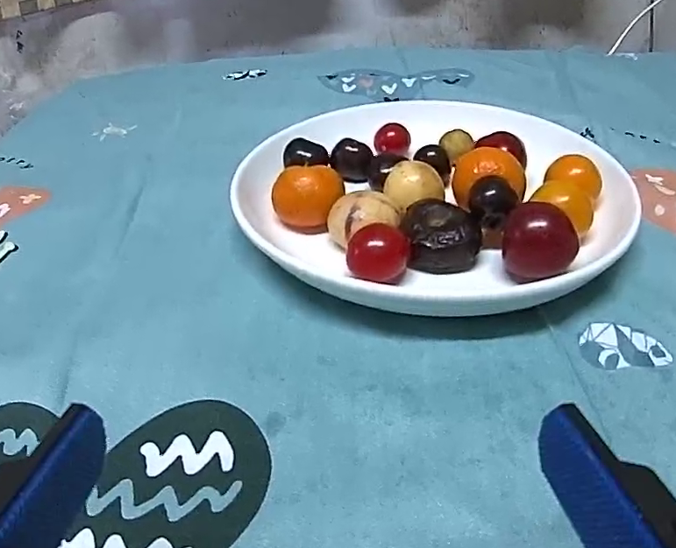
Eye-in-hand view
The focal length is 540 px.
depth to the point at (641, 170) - 14.4in
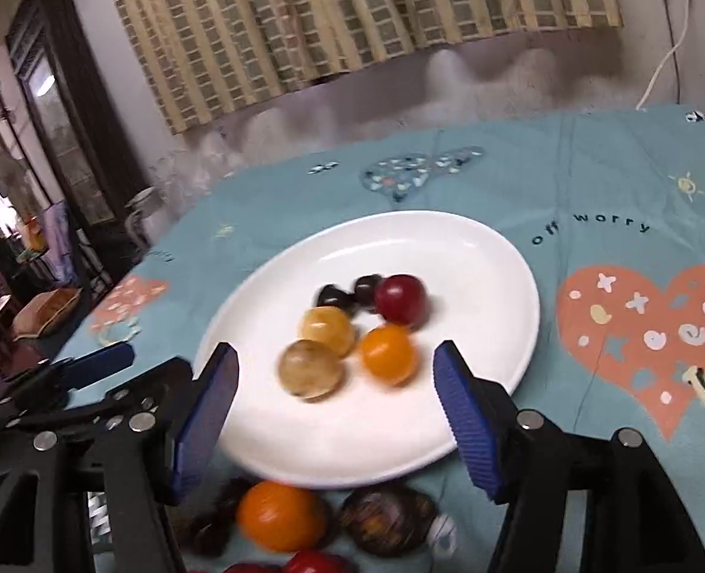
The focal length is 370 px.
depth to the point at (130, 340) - 15.0in
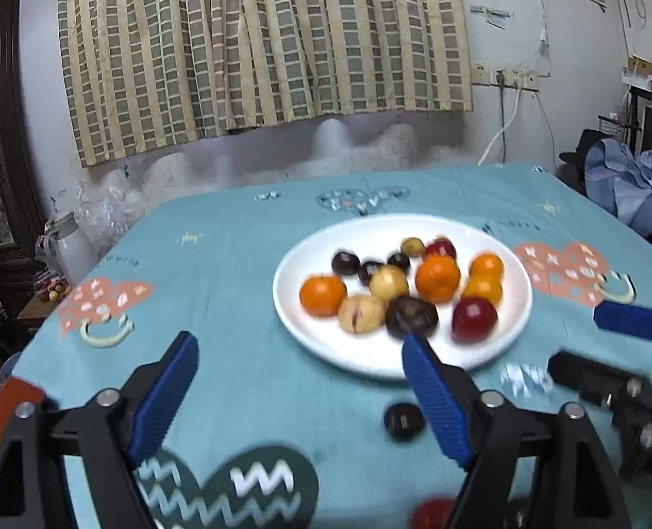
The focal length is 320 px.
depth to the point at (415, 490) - 6.1in
